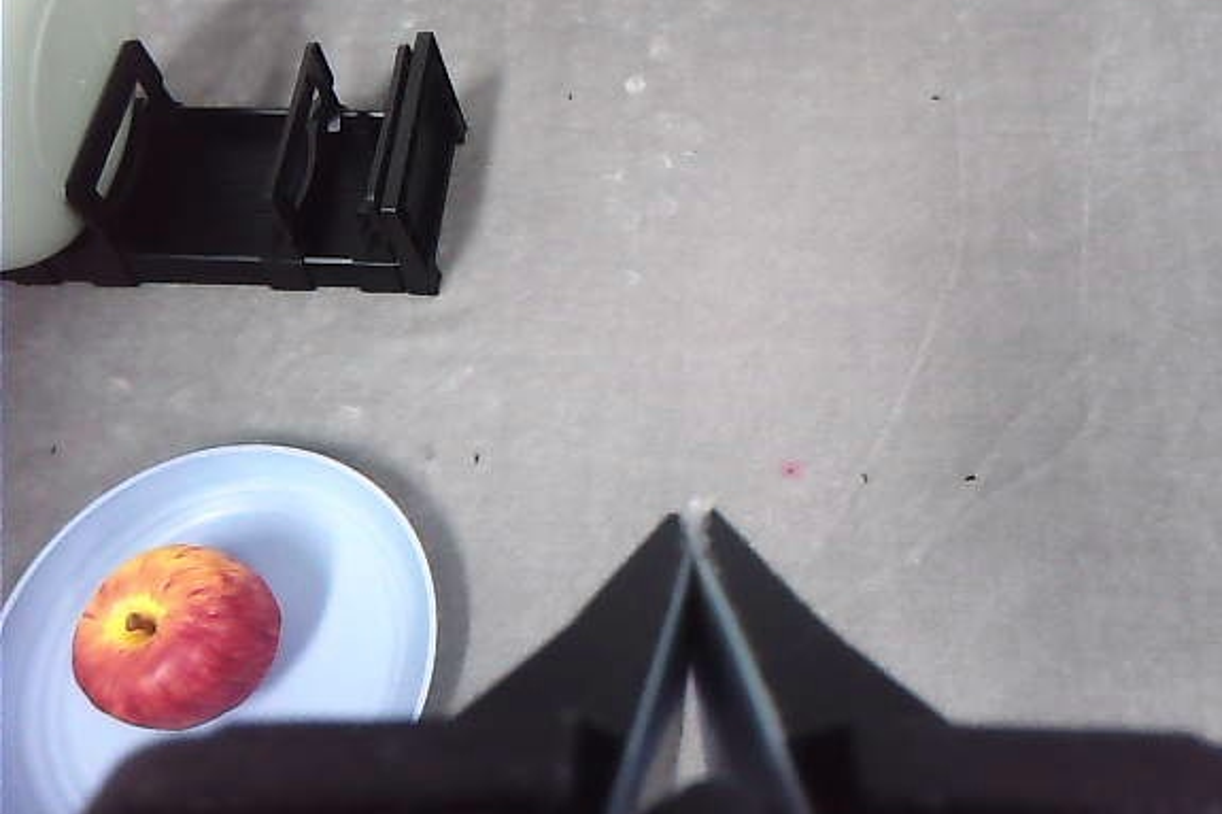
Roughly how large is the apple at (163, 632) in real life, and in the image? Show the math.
True span ≈ 7.2 cm
Opposite edges: (95, 598), (260, 680)
Apparent span = √((260 - 95)² + (680 - 598)²) = 184 px
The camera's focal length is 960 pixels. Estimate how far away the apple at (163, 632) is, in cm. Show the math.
Distance = focal length · true span / apparent span = 960 · 7.2 / 184 = 37.6 cm
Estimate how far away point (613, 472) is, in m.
0.486
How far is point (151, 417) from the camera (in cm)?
50.1
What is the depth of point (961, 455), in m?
0.488
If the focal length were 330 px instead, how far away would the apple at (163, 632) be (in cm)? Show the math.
Distance = focal length · true span / apparent span = 330 · 7.2 / 184 = 12.9 cm
